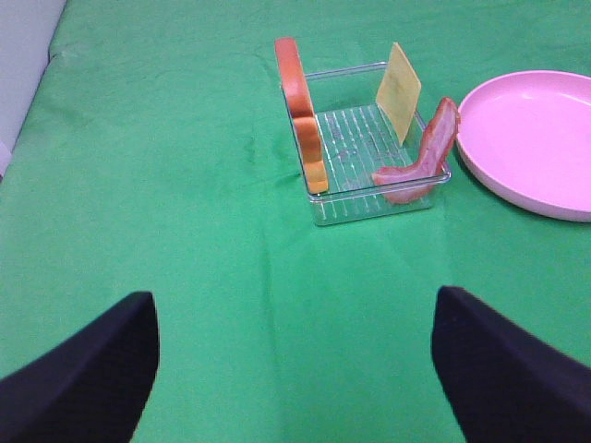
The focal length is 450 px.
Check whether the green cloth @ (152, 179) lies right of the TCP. No.
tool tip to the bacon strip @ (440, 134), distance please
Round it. About 35 cm.
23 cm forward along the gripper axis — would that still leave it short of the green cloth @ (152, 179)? Yes.
